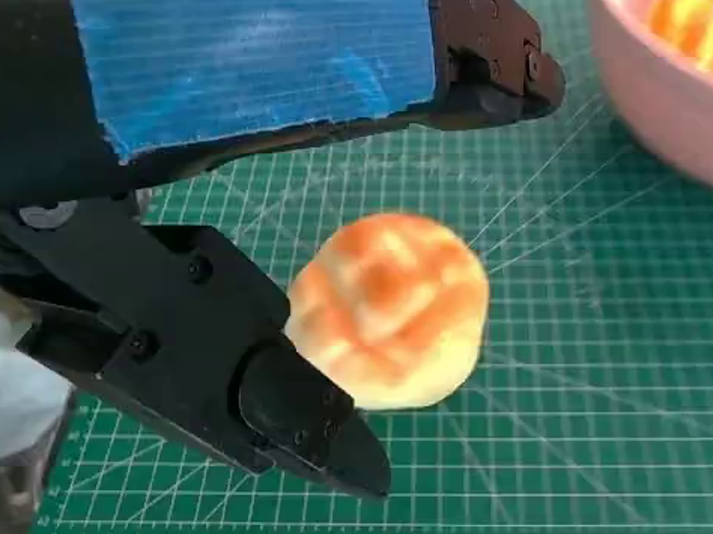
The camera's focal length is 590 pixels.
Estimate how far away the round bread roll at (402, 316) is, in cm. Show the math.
Actual span: about 7.3 cm
Edges: (325, 243), (467, 377)
Span in pixels = sqrt((467 - 325)^2 + (377 - 243)^2) = 195 px
Distance from the camera = focal length * actual span / span in pixels = 590 * 7.3 / 195 = 22.1 cm
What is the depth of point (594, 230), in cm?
27.8
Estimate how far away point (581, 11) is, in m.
0.38
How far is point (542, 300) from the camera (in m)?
0.26
